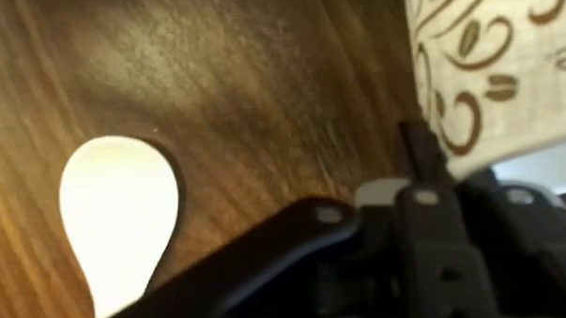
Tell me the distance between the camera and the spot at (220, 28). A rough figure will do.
0.23 meters

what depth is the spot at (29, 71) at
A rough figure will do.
0.23 meters

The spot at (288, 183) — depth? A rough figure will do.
0.24 meters

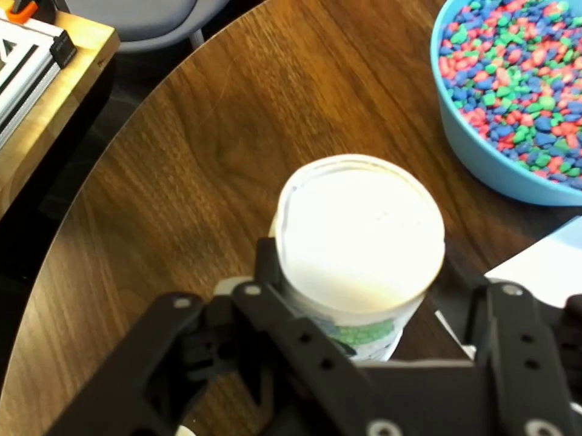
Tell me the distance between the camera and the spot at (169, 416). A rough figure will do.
0.10 meters

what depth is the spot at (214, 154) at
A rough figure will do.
0.30 meters

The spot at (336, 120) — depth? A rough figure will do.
0.32 meters

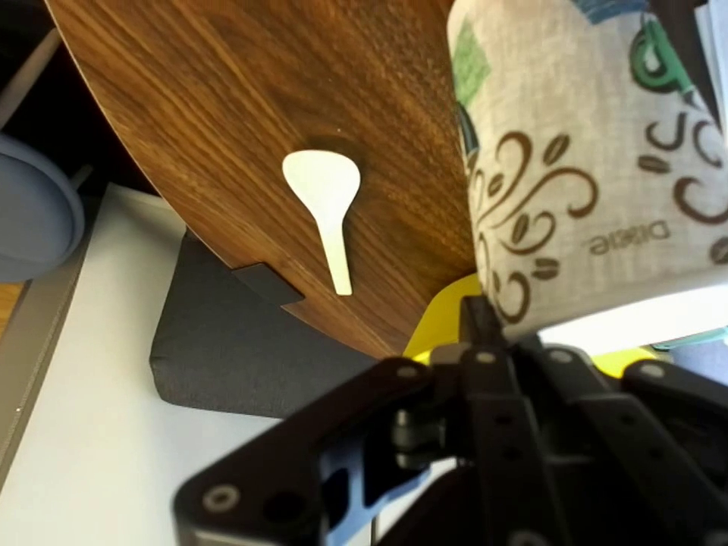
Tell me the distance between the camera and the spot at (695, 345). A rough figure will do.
0.40 meters

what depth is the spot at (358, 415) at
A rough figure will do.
0.10 meters

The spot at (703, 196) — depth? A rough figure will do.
0.12 meters

